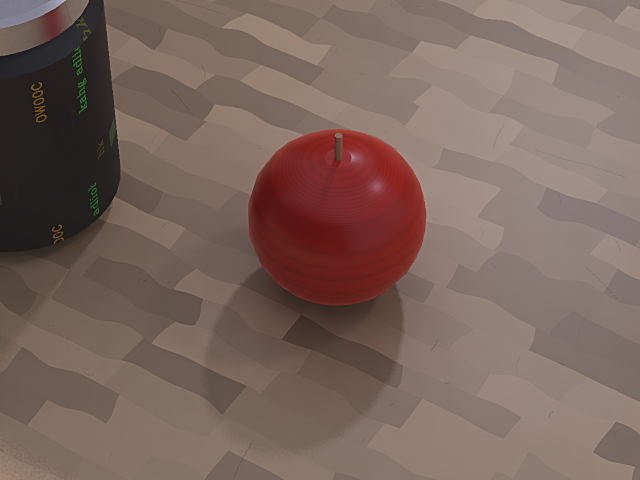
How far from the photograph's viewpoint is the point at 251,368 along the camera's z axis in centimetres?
59.7

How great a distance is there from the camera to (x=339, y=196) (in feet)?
1.898

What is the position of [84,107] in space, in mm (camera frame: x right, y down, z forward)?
(-79, -44, 597)

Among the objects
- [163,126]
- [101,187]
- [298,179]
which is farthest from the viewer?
[163,126]

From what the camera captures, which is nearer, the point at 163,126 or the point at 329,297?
the point at 329,297

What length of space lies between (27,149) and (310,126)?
0.129 m

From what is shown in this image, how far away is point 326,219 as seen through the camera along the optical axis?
1.895ft

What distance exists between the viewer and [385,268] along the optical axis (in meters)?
0.588

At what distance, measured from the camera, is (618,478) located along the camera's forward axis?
0.568 m

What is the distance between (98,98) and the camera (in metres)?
0.604

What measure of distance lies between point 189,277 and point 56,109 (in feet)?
0.262

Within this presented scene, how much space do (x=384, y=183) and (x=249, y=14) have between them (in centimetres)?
16.6

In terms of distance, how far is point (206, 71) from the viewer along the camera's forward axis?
2.297 feet

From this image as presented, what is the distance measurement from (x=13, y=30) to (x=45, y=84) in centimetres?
2.4

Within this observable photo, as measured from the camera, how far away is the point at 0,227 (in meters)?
0.616

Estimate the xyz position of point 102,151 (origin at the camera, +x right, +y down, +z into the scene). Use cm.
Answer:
(-7.6, -3.1, 62.0)

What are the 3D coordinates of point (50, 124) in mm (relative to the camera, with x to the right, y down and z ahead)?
(-89, -38, 589)

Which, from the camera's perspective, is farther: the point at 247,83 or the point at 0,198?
the point at 247,83

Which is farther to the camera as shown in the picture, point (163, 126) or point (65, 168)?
point (163, 126)

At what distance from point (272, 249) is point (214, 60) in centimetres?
14.0

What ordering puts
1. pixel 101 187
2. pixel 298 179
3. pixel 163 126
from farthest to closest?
1. pixel 163 126
2. pixel 101 187
3. pixel 298 179

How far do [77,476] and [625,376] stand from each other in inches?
7.26

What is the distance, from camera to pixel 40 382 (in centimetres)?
59.2
